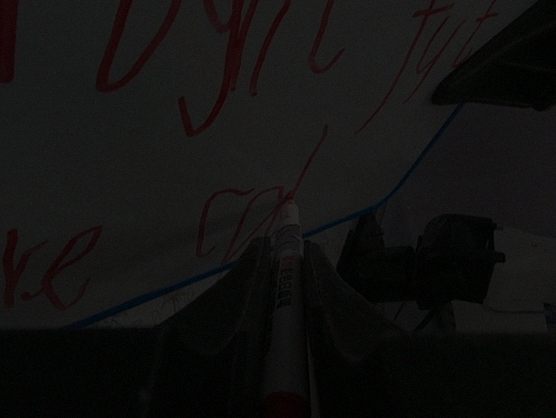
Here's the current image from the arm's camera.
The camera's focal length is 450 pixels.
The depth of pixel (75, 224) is 0.133 m.
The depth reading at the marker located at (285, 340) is 0.095 m.
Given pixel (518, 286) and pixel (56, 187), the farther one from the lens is pixel (518, 286).
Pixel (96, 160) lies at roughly 0.119 m from the camera.
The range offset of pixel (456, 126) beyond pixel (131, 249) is 0.510 m.
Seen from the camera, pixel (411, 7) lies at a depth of 0.151 m.
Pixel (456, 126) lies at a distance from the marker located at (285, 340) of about 0.657 m.
